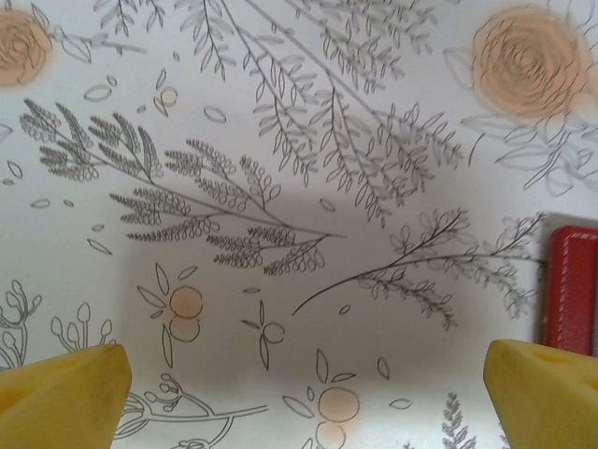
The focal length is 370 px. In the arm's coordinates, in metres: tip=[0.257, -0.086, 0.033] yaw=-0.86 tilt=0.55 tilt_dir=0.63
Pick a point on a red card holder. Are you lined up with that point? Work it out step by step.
Red card holder: pixel (574, 243)
Going straight down, the gripper lands at: (305, 340)
Gap right in the image ~ 0.082 m
Gap up in the image ~ 0.029 m
Image right, in the arm's axes = (cos(yaw), sin(yaw)) = (cos(-0.86), sin(-0.86)) = (0.652, -0.758)
Image up, in the arm's axes = (-sin(yaw), cos(yaw)) = (0.758, 0.652)
Move = gap right * image right + gap up * image up = 0.082 * (0.652, -0.758) + 0.029 * (0.758, 0.652) = (0.075, -0.043) m
Target = tip + move = (0.257, -0.086) + (0.075, -0.043) = (0.332, -0.129) m
Length of the move = sqrt(0.075**2 + (-0.043)**2) = 0.086 m
Lined up (within 0.02 m)? 0.086 >= 0.02, so no
